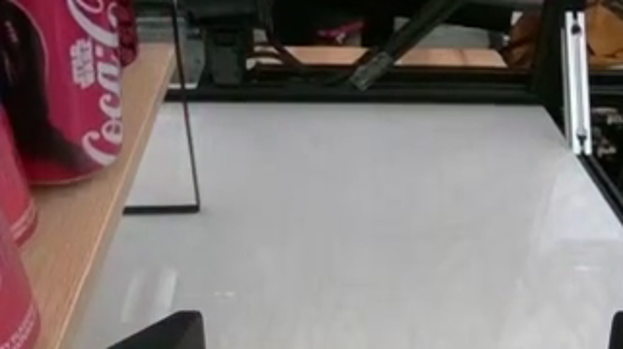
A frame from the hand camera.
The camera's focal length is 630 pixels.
what is distance of pixel (455,206) to the camera
Give it in cm. Format: JSON
=> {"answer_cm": 54.7}
dist pixel (336,282) to pixel (39,130)? Give it in cm. Format: JSON
=> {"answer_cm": 25.4}
Is pixel (342,103) in front of pixel (336,282), as seen from the camera? Format: JSON
=> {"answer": false}
I want to know how far pixel (424,51) is from the camera. Give it in cm. Format: JSON
=> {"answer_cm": 85.4}
Depth of pixel (255,311) from the viewer? Give it in cm. Format: JSON
=> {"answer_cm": 43.8}
From this vantage point, how far off is pixel (39,130)? Give it in cm. Format: JSON
=> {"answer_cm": 27.0}
